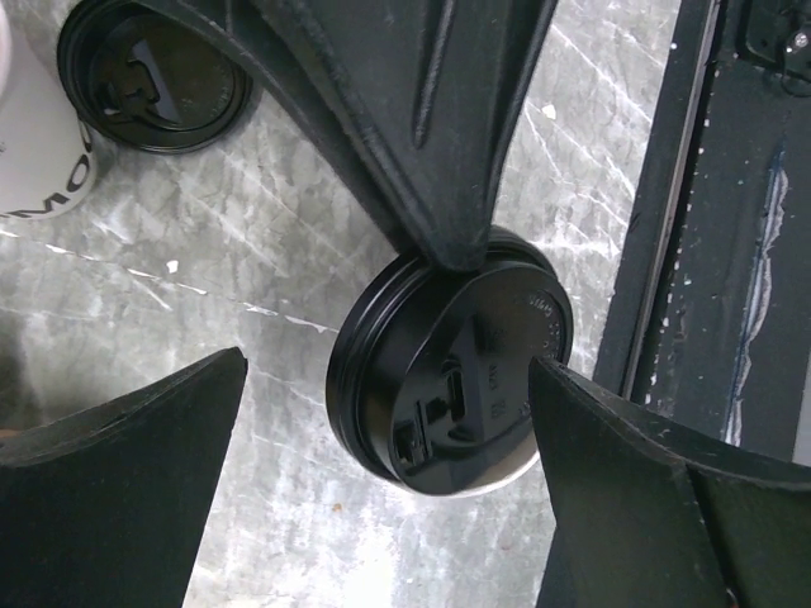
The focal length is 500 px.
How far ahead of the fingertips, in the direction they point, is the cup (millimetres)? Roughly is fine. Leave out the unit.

94

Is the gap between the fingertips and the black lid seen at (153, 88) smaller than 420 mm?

Yep

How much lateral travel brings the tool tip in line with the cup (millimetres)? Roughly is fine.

left 140

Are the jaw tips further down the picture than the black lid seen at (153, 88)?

Yep

